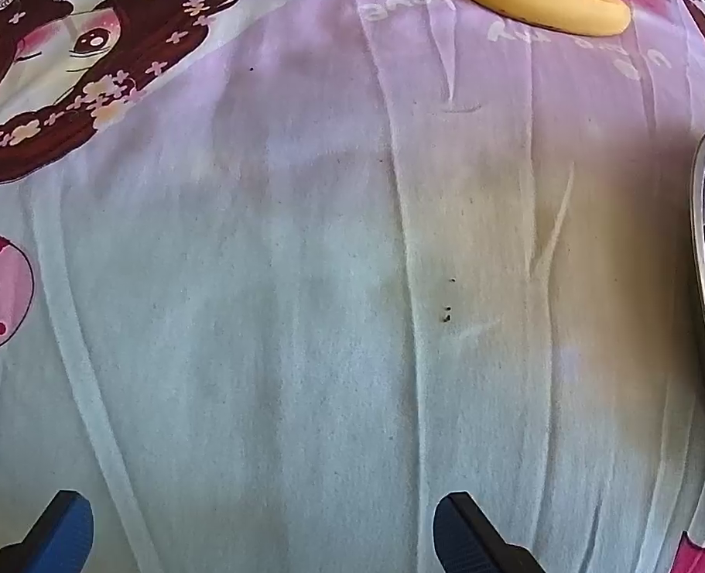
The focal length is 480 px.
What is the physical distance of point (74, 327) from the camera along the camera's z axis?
0.154m

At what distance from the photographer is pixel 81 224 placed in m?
0.170

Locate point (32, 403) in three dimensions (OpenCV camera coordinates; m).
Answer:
(-0.116, 0.040, 0.141)

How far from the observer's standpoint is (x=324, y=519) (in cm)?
13.9

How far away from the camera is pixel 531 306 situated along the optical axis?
0.572 ft

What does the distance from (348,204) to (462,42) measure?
12.4 cm

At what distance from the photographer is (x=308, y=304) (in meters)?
0.166

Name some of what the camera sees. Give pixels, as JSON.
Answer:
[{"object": "plate", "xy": [704, 269]}]

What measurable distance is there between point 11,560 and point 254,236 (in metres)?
0.135

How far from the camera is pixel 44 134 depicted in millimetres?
187

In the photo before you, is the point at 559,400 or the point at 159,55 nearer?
the point at 559,400

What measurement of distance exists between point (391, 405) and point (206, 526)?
0.074 m

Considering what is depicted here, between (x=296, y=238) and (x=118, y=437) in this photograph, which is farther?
(x=296, y=238)

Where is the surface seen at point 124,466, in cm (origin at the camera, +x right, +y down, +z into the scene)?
(-7.6, 6.0, 13.7)

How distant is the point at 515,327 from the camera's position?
170 millimetres

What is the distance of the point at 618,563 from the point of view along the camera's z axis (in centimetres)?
13.9

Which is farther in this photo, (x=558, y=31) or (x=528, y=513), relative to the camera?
(x=558, y=31)

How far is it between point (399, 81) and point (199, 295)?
134 millimetres
